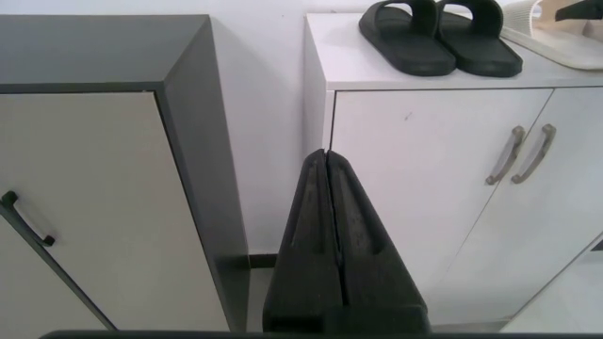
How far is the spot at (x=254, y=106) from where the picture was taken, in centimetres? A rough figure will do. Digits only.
67
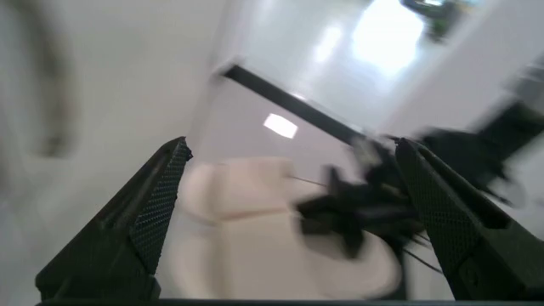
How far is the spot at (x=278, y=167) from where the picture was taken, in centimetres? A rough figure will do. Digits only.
36
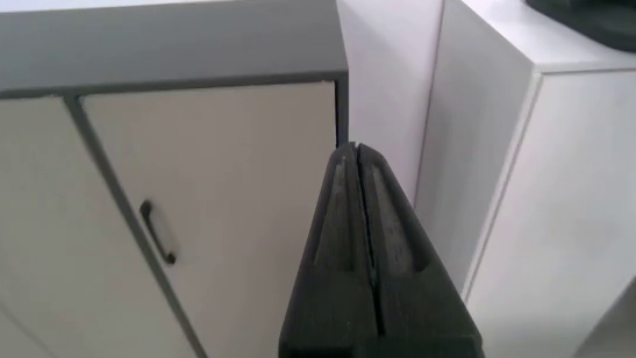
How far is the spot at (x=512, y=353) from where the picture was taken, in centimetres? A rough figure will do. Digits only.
73
